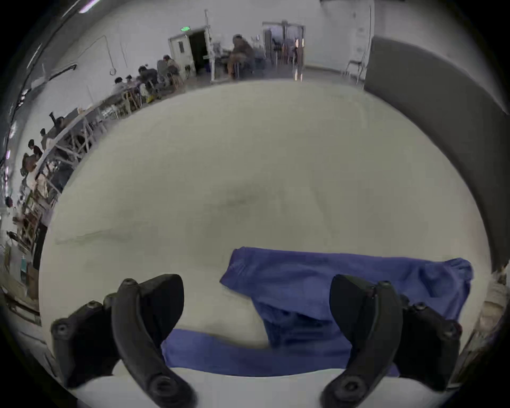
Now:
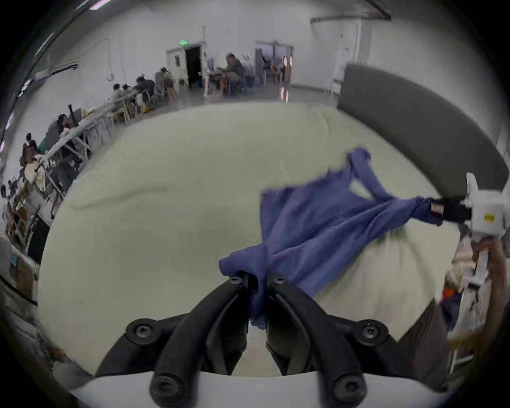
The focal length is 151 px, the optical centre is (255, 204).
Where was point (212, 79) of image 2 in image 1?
[218, 62]
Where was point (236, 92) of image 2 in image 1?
[246, 74]
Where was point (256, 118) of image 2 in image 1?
[263, 100]
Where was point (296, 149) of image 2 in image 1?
[329, 153]
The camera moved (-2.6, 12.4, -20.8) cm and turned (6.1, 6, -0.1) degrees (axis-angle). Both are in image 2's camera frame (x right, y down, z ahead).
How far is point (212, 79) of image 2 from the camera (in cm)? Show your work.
Same point in image 1: (218, 62)
Lens distortion: too large to triangulate
Estimated depth ≈ 302.7 cm
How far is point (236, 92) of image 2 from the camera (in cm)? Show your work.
Same point in image 1: (246, 74)
Lens distortion: too large to triangulate
Estimated depth ≈ 380.6 cm
